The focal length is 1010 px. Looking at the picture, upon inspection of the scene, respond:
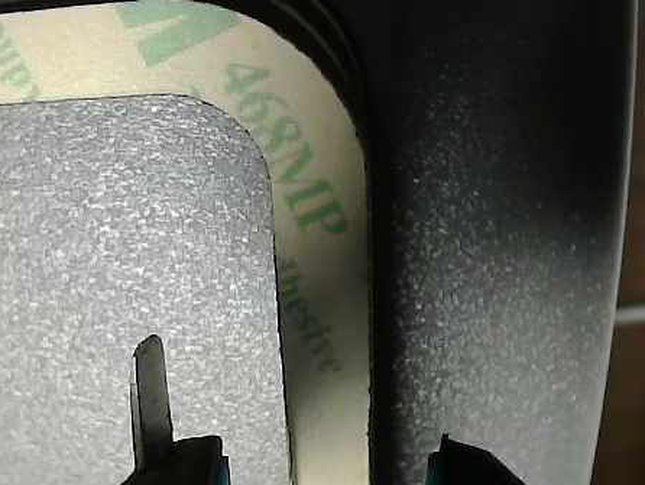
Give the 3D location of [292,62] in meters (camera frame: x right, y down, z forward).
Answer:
(-0.003, -0.019, 0.103)

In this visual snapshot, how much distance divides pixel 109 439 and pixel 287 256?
72 millimetres

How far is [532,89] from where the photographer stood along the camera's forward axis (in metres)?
0.14

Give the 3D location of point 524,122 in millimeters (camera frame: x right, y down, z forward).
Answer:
(29, -17, 140)

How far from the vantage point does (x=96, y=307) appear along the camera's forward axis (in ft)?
0.52

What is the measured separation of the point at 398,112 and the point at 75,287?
58 millimetres

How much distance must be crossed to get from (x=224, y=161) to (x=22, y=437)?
6.7 cm

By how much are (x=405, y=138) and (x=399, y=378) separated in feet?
0.13

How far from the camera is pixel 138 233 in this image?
151mm

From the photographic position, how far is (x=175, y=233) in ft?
0.49

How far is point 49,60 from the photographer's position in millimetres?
104

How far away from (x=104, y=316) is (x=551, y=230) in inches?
2.82

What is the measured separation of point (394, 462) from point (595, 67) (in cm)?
7.5

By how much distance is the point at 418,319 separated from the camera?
0.509 feet

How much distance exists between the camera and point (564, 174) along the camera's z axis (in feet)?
0.47

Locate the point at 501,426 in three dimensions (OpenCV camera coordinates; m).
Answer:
(0.030, 0.031, 0.163)

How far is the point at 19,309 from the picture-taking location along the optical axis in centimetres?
15.8

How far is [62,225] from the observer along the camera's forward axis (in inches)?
5.95
